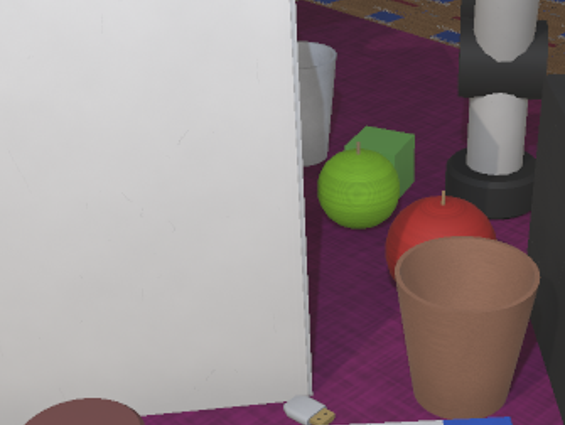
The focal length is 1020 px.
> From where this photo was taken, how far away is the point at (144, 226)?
22.7 inches
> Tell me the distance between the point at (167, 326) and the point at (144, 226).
2.7 inches
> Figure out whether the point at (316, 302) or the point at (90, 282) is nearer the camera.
the point at (90, 282)
